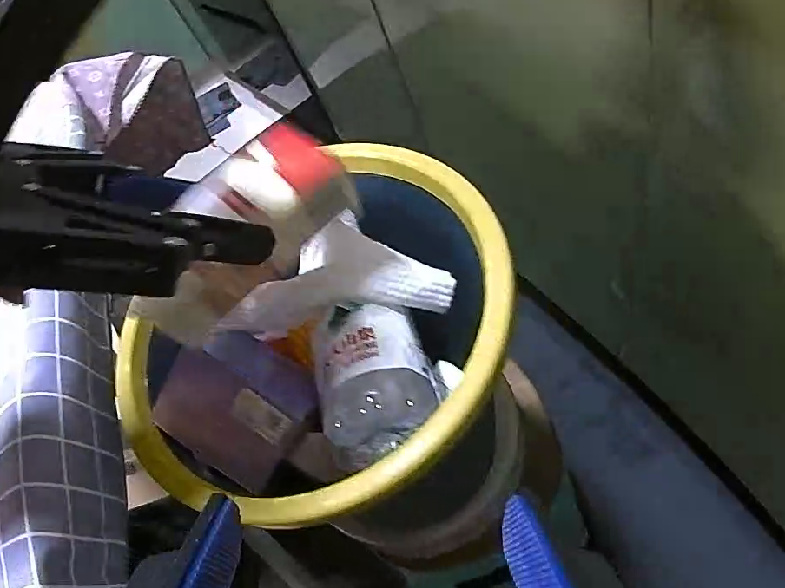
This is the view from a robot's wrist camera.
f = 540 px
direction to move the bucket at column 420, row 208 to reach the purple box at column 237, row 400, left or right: left
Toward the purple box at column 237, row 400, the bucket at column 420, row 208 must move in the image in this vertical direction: down.
